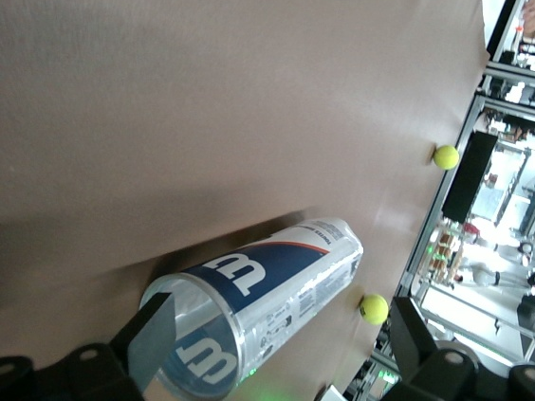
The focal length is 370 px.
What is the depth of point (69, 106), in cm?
13.9
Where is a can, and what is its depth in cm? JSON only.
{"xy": [243, 301], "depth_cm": 19.5}
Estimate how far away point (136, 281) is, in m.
0.202
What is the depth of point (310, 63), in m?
0.281
